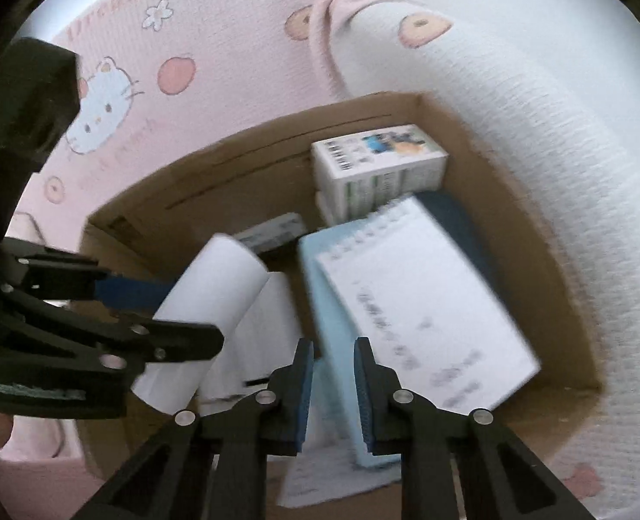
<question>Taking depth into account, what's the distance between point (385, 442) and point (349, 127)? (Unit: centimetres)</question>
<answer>18.2 centimetres.</answer>
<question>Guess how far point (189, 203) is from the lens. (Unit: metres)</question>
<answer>0.183 metres.</answer>
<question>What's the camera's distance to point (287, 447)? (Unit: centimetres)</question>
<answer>6.2 centimetres.</answer>
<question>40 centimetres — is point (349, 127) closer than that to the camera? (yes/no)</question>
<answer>Yes.</answer>
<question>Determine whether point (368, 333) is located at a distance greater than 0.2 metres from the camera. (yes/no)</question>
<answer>No.</answer>
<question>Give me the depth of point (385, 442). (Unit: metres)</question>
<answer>0.061 metres.</answer>
